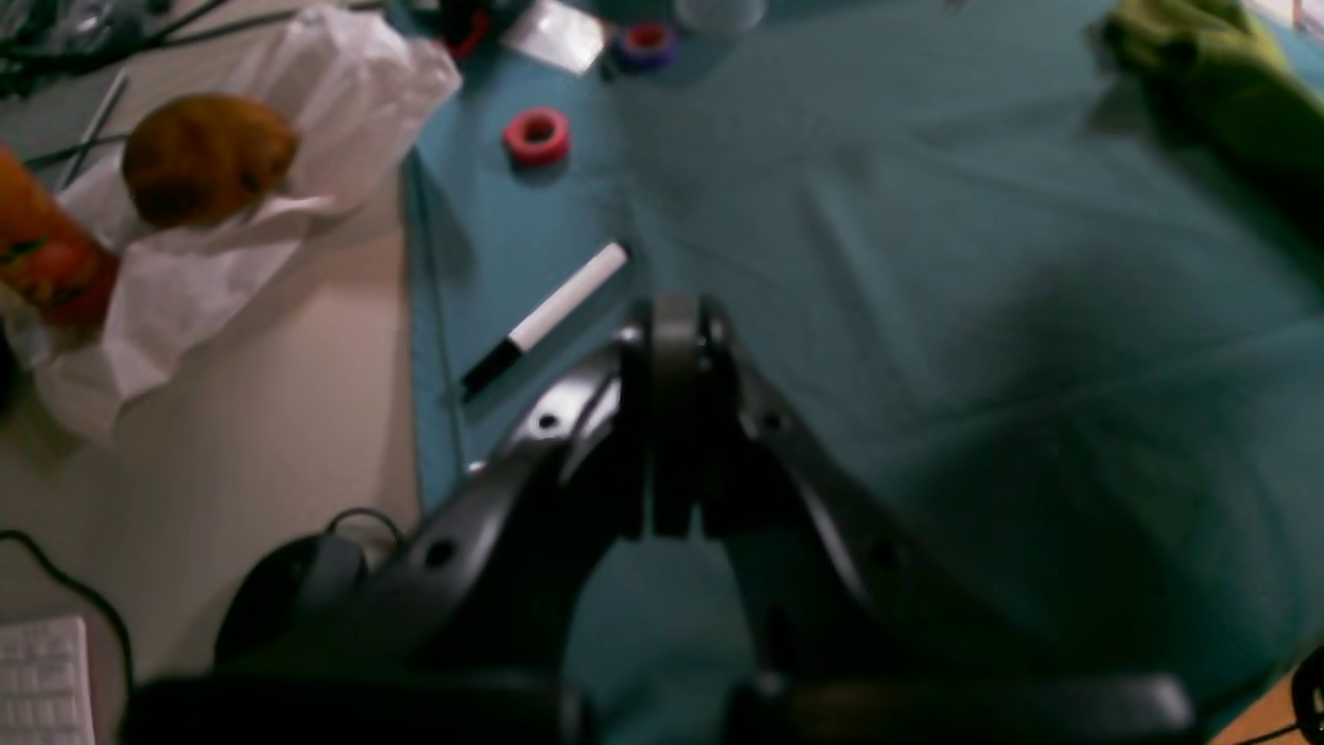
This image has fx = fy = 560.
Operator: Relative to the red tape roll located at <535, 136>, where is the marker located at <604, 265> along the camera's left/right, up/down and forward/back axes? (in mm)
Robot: 64 millimeters right, then 118 millimeters down, then 68 millimeters back
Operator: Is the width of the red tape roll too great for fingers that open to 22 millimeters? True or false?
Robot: true
